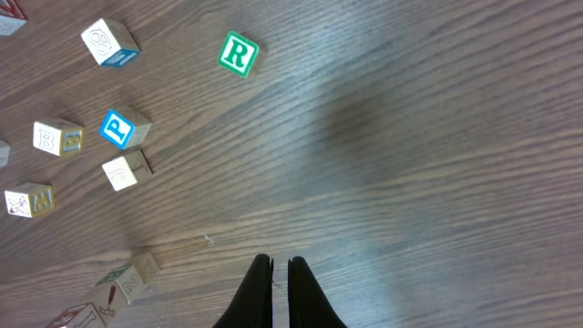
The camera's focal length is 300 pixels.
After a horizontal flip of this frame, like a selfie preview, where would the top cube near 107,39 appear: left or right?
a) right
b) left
a)
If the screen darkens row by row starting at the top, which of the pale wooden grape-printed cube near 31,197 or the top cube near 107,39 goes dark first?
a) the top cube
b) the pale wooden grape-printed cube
a)
